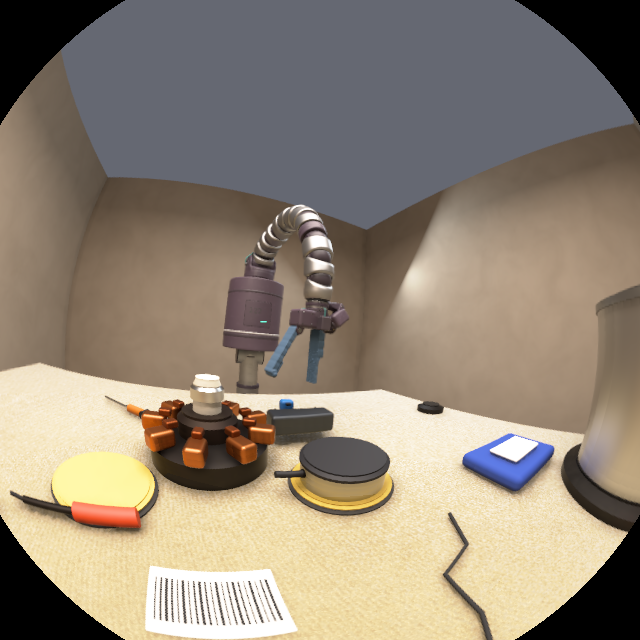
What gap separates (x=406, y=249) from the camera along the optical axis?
7.787 ft

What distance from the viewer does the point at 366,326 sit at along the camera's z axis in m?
2.913

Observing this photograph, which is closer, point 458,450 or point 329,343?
point 458,450

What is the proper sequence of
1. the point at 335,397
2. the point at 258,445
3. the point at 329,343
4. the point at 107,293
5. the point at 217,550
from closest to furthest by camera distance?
the point at 217,550, the point at 258,445, the point at 335,397, the point at 107,293, the point at 329,343

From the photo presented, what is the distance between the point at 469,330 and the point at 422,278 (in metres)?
0.767

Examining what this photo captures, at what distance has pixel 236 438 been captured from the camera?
12.06 inches

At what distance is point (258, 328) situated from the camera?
1.002 meters

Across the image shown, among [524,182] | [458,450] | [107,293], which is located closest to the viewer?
[458,450]

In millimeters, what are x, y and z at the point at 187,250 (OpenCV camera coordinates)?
(-1404, -737, 2033)

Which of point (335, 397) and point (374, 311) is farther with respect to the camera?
point (374, 311)

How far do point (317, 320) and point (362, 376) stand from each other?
2448mm

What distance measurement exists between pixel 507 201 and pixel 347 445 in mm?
2146

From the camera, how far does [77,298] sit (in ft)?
4.612

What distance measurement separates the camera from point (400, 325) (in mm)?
2370

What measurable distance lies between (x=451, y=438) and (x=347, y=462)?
390mm

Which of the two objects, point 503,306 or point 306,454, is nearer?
point 306,454

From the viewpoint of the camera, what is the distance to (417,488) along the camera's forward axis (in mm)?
294

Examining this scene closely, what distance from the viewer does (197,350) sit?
206.5 centimetres

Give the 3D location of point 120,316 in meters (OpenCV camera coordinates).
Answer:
(-2.046, -0.036, 1.680)

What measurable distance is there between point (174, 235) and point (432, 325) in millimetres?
2810

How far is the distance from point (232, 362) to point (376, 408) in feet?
5.964

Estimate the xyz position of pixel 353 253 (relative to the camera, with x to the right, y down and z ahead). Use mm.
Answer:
(459, -910, 2979)

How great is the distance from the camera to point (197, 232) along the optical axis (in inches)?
81.86
